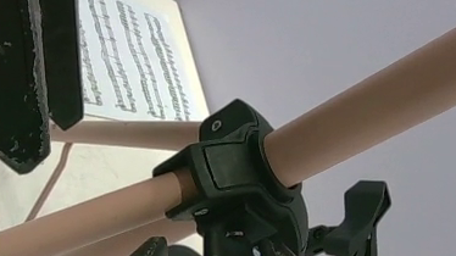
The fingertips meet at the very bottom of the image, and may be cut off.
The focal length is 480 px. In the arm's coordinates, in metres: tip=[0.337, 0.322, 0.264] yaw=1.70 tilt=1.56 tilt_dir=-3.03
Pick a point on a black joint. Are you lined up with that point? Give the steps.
Black joint: at (232, 187)
Spot straight below the gripper: (213, 251)
Error right in the picture ~ -0.011 m, after correcting for the viewing angle (in raw pixels, the point is right of the landing spot)
Error up in the picture ~ 0.009 m
Picture right, in the arm's axes = (cos(yaw), sin(yaw)) = (cos(1.70), sin(1.70)) = (-0.129, 0.992)
Picture up, in the arm's axes = (-sin(yaw), cos(yaw)) = (-0.992, -0.129)
Move = error right * picture right + error up * picture up = -0.011 * (-0.129, 0.992) + 0.009 * (-0.992, -0.129) = (-0.008, -0.012) m
New position = tip + move = (0.337, 0.322) + (-0.008, -0.012) = (0.329, 0.310) m
Distance to move = sqrt((-0.008)**2 + (-0.012)**2) = 0.014 m
Lined up (within 0.02 m)? 0.014 < 0.02, so yes
